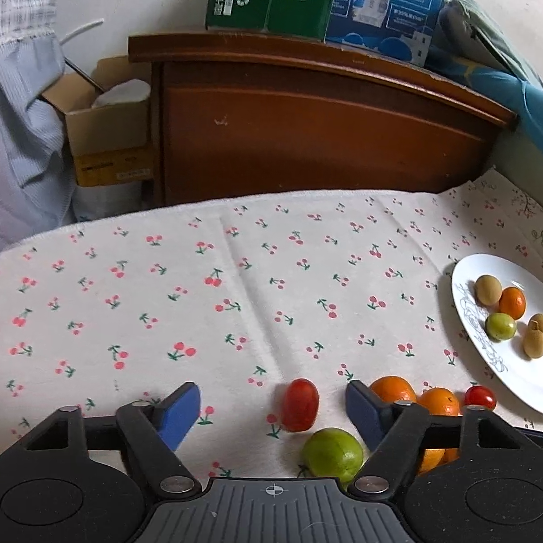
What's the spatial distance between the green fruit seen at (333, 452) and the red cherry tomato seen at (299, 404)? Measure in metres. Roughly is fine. 0.03 metres.
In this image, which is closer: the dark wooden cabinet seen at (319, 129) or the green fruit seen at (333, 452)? The green fruit.
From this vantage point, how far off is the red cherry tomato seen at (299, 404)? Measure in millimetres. 177 millimetres.
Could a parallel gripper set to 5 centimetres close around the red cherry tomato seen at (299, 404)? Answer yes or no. Yes.
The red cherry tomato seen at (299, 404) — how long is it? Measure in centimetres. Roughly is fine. 3 centimetres.
